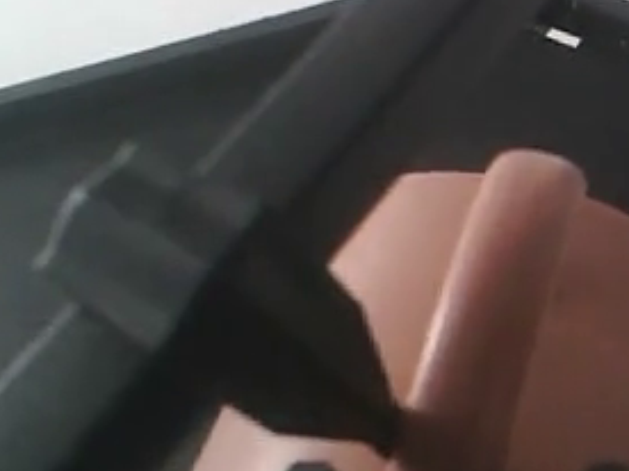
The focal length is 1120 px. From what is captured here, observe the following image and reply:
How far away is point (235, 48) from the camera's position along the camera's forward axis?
1.104ft

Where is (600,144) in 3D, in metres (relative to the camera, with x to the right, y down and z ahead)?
(0.073, -0.023, 0.281)

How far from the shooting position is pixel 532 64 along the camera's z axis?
0.30 meters

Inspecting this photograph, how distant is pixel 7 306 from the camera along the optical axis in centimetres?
31.1

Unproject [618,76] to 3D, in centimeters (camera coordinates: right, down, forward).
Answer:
(8.1, -4.3, 29.3)

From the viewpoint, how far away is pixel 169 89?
336mm

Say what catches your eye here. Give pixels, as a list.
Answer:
- short black metal rack hook (301, 346)

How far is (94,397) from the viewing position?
8.6 cm

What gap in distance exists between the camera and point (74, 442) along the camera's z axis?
85 millimetres

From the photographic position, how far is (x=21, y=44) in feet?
2.02

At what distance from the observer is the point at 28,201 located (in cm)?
33.0
